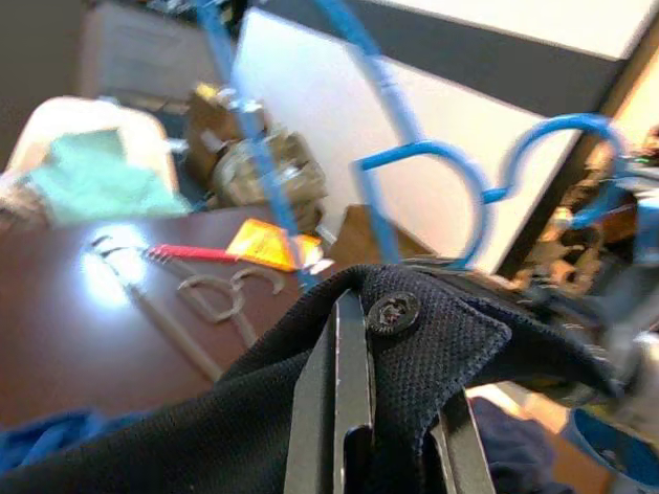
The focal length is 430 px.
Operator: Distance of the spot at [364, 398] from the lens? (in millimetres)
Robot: 64 mm
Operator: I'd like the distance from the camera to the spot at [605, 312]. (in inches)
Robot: 8.2 in
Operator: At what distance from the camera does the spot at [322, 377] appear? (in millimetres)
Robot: 70 mm
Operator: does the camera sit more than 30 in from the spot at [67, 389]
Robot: no
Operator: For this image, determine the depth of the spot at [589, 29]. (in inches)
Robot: 39.0 in
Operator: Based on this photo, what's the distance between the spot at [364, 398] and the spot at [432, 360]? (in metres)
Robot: 0.013 m
